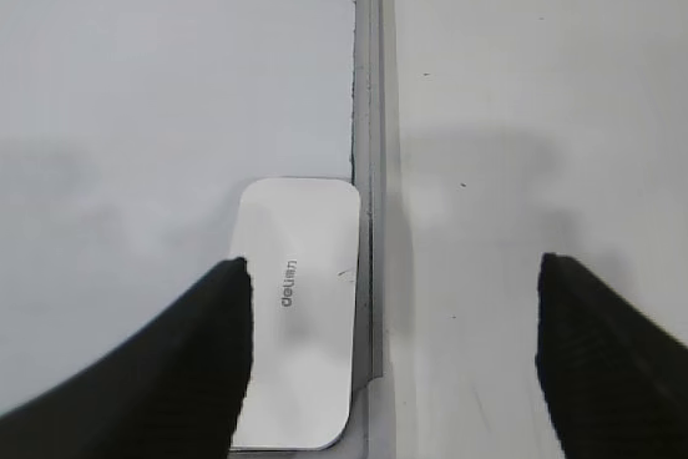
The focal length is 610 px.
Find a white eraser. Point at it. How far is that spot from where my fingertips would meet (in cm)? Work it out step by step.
Where the fingertips would meet: pixel (393, 297), depth ≈ 12.1 cm
White eraser: pixel (304, 304), depth ≈ 28.5 cm
Ahead = object depth - fingertip depth = 28.5 - 12.1 = 16.4 cm
Right of the fingertips ≈ -4.3 cm
Down from the fingertips ≈ 3.8 cm
Total distance = √(ahead² + right² + down²) = √(16.4² + (-4.3)² + 3.8²) = 17.4 cm
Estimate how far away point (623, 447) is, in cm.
8.2
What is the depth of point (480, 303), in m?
0.335
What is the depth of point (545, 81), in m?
0.437
